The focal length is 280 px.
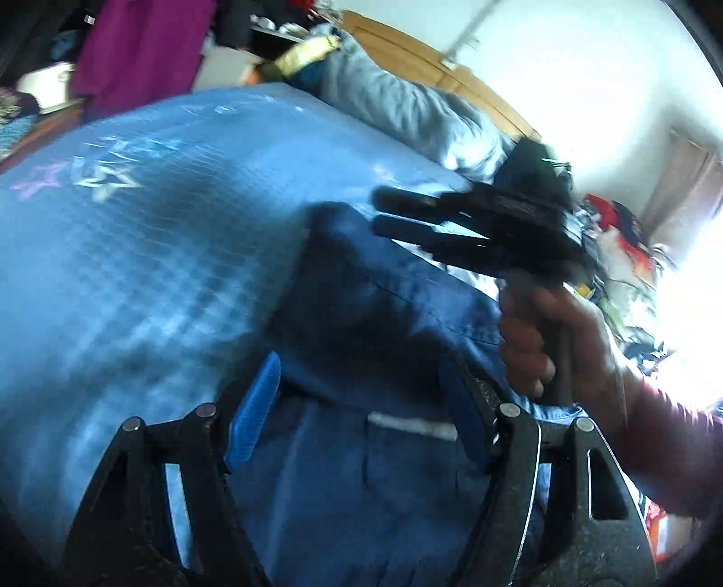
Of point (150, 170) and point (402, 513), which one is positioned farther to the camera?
point (150, 170)

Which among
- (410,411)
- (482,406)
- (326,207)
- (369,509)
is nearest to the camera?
(482,406)

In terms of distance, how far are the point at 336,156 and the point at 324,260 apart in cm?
31.3

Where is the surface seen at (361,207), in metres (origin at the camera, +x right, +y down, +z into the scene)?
(0.003, -0.111, 0.365)

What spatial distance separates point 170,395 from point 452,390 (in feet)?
0.45

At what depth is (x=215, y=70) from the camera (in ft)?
2.42

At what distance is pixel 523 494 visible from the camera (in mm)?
41

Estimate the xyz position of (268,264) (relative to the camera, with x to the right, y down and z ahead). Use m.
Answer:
(-0.073, -0.021, 0.217)

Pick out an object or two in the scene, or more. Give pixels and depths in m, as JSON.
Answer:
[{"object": "light blue checked cover", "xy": [136, 270], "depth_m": 0.145}, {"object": "grey pillow", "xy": [406, 104], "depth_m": 0.840}]

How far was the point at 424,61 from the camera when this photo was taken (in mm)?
1100

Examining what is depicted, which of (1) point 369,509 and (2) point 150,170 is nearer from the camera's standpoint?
(1) point 369,509

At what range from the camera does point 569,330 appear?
0.491ft

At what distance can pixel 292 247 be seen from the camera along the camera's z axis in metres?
0.24

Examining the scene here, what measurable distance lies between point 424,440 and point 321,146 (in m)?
0.49

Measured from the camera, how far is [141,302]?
13.6cm

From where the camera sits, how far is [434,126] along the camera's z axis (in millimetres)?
841

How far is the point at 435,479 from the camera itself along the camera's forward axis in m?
0.15

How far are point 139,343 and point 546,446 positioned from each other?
19.1cm
